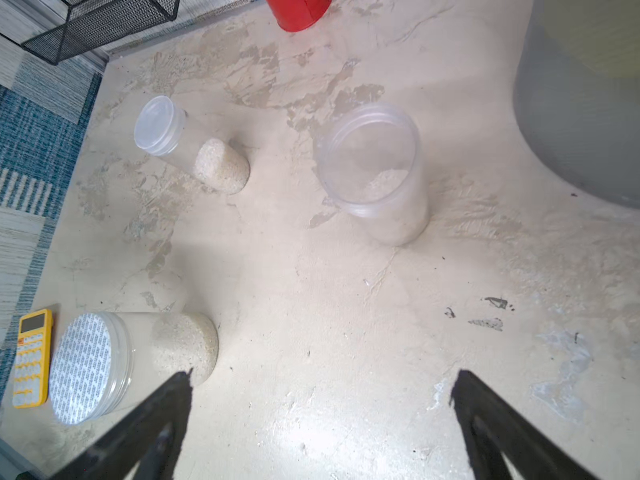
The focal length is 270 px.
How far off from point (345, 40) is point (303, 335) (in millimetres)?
344

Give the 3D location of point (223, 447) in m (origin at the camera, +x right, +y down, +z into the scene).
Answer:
(-0.104, 0.210, 0.296)

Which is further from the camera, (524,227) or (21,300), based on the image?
(21,300)

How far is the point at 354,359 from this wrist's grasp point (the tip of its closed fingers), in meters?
0.178

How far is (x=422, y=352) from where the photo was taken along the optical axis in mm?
239

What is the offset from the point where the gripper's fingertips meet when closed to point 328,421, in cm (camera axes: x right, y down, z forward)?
(0.7, 11.0, 16.2)

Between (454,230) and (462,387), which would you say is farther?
(454,230)

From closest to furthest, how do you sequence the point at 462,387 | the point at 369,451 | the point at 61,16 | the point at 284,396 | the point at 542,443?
the point at 542,443 → the point at 462,387 → the point at 369,451 → the point at 284,396 → the point at 61,16

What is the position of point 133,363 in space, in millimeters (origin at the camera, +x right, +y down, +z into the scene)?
(-163, 100, 238)

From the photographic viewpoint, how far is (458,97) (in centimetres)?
27.3

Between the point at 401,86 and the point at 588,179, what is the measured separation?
191mm

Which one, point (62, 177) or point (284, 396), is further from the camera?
point (62, 177)

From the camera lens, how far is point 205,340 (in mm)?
316

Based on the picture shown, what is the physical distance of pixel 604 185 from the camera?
0.665ft

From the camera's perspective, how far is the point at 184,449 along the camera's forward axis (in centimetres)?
31.5

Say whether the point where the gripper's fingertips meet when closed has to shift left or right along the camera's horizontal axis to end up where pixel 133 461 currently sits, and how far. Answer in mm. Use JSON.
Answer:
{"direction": "left", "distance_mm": 49}

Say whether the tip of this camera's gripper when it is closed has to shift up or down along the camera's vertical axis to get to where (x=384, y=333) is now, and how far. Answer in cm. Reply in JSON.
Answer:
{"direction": "down", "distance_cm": 3.2}

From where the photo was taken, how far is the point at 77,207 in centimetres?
52.3

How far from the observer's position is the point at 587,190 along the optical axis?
0.701ft

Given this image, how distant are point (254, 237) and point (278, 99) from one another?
18.4 cm

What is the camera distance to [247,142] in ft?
1.241

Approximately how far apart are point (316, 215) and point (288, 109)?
0.494 feet

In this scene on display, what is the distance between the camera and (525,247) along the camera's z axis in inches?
8.84

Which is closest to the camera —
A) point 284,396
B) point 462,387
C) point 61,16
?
point 462,387

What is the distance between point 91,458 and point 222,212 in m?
0.329

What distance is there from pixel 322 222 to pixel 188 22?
0.474 m

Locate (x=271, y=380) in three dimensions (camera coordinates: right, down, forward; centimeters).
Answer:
(-5.1, 13.9, 29.0)
